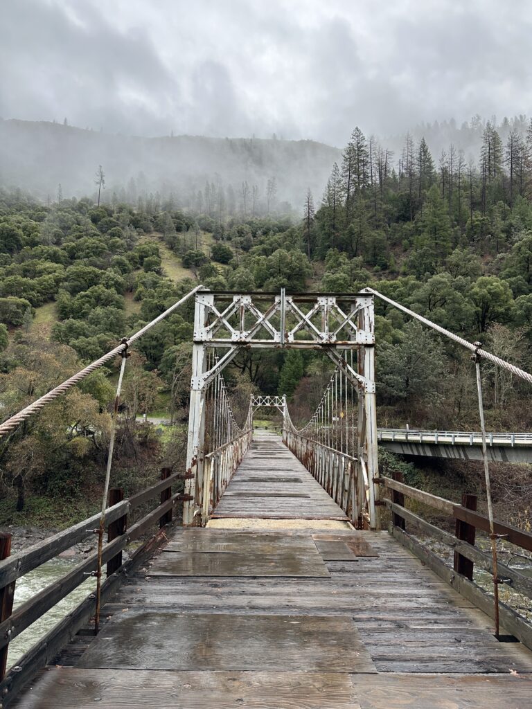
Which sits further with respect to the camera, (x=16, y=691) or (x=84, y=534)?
(x=84, y=534)

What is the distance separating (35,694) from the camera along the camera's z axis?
1.76 meters

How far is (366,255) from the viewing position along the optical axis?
58844 millimetres

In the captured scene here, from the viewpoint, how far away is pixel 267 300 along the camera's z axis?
18.6 ft

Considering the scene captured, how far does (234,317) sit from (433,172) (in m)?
56.1

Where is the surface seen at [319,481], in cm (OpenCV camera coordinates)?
(129, 306, 1016)

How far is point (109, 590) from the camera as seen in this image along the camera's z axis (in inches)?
113

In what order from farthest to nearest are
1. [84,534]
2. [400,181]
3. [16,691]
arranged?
[400,181], [84,534], [16,691]

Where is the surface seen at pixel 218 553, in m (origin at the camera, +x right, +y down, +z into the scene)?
(-0.46, 1.92, 4.07)

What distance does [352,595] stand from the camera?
3.07 metres

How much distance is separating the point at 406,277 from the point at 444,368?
2035 centimetres

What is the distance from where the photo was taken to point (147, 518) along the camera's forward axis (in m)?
3.86

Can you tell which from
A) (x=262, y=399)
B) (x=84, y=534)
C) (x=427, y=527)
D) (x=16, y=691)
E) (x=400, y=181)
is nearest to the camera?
(x=16, y=691)

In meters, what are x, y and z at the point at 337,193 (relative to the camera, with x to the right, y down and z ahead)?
(11.80, -26.50, 69.50)

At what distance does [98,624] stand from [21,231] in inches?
3410

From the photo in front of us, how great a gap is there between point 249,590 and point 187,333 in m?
42.4

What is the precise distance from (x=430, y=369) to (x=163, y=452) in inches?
739

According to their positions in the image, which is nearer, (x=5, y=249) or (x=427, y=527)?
(x=427, y=527)

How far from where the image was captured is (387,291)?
4469 cm

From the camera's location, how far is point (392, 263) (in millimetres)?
56500

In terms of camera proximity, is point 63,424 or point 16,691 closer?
point 16,691

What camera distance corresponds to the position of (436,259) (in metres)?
49.2

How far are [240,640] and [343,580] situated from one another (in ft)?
4.41
